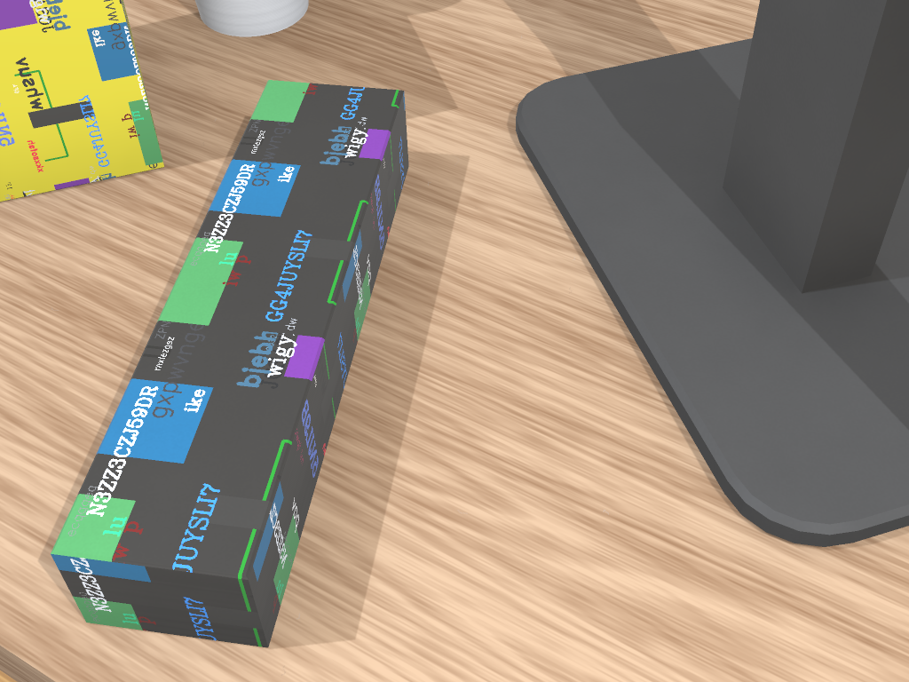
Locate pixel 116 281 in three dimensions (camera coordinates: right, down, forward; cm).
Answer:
(-11.5, -2.0, 38.6)

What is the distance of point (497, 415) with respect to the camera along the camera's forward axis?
34.3 centimetres

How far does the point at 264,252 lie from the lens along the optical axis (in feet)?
1.12

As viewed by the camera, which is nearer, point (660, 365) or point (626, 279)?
point (660, 365)

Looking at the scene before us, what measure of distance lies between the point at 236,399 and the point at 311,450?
1.05 inches

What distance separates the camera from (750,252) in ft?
1.23

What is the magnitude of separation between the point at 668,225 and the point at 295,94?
137 millimetres

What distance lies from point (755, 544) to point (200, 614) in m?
0.15

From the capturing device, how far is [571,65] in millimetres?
467

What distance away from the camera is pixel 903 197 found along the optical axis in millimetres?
392

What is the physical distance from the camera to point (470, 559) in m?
0.31

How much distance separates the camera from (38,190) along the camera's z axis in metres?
0.42

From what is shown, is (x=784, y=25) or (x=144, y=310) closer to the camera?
(x=784, y=25)

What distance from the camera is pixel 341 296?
33.4cm

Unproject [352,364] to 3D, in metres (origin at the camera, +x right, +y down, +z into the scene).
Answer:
(-0.032, 0.007, 0.358)

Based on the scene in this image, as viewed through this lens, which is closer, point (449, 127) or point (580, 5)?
point (449, 127)

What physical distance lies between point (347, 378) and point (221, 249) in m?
0.06
